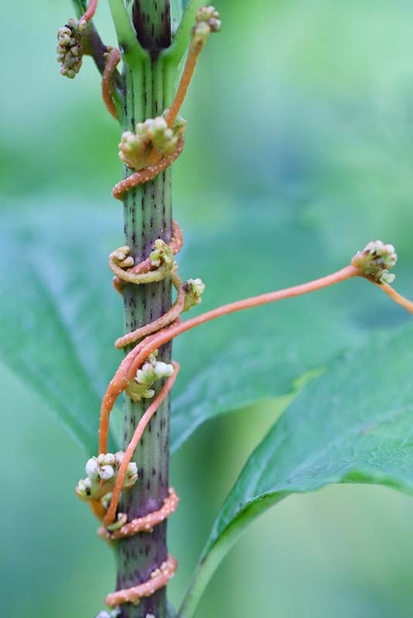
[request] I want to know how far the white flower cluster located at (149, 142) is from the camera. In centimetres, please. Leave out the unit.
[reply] 15.9
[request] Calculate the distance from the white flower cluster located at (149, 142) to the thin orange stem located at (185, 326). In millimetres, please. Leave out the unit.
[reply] 28
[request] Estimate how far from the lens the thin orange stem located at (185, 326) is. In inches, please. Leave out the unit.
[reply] 6.6
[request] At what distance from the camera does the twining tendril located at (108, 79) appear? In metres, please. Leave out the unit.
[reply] 0.166
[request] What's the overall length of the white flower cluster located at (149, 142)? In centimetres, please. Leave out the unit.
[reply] 1.0
